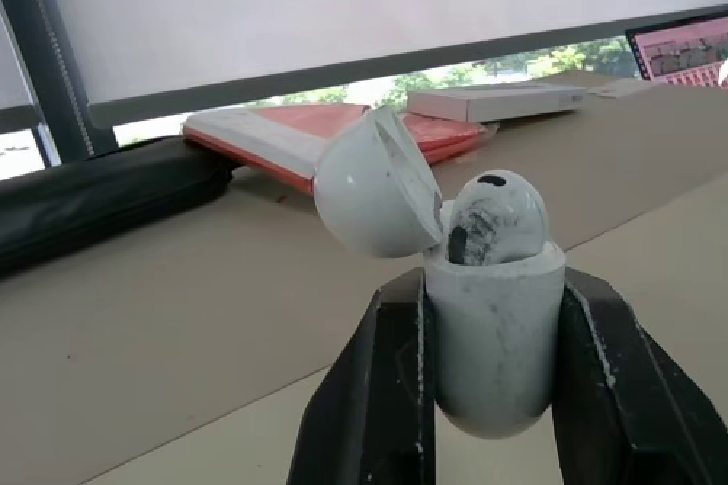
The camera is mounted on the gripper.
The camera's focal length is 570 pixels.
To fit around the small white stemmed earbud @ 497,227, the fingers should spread 1.4 centimeters.
